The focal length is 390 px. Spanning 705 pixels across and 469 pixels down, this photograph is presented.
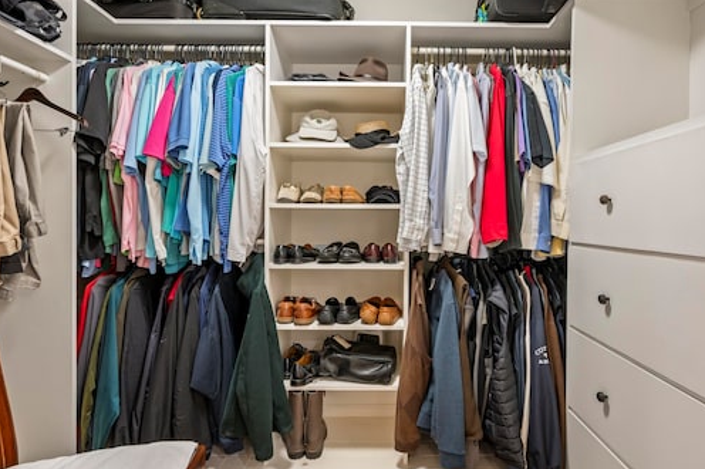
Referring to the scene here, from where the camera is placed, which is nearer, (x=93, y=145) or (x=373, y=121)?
(x=93, y=145)

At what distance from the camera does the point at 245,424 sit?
63.8 inches

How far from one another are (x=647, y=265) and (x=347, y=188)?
1184 millimetres

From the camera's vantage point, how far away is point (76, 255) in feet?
5.15

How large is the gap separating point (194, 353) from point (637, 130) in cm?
194

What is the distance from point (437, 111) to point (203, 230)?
1067mm

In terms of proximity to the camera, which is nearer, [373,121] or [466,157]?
[466,157]

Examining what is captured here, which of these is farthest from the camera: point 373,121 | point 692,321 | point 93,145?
point 373,121

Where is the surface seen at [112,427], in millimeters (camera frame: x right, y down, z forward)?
(-965, 783, 1675)

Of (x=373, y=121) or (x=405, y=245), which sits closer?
(x=405, y=245)

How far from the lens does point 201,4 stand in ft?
6.00

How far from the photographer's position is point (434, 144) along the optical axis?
1555 millimetres

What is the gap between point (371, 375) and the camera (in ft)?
5.64

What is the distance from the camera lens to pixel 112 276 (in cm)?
179

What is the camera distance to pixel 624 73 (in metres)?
1.36

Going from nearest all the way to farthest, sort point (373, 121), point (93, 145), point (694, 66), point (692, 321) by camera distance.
point (692, 321)
point (694, 66)
point (93, 145)
point (373, 121)

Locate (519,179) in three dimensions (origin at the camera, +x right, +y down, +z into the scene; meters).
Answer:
(0.67, -0.22, 1.50)

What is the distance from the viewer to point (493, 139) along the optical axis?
149cm

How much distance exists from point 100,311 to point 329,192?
1066mm

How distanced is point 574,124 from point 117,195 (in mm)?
1836

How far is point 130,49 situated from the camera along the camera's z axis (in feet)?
6.15

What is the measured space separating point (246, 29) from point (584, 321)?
182 cm

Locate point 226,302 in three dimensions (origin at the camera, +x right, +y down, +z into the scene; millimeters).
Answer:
(-540, 294, 1748)
